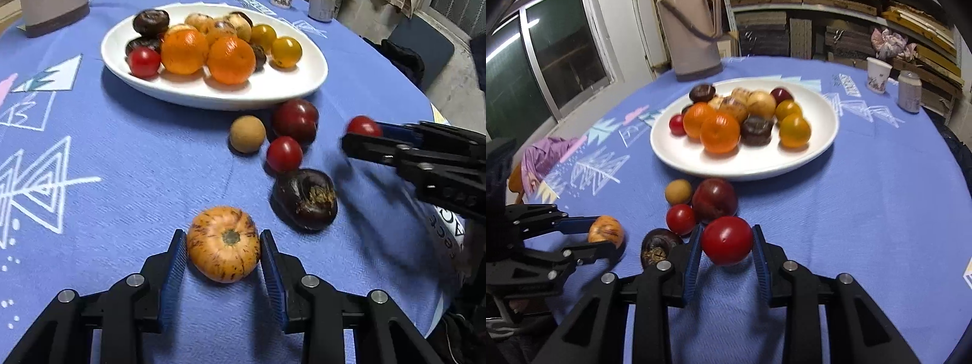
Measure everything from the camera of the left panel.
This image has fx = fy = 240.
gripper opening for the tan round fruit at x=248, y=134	3 centimeters
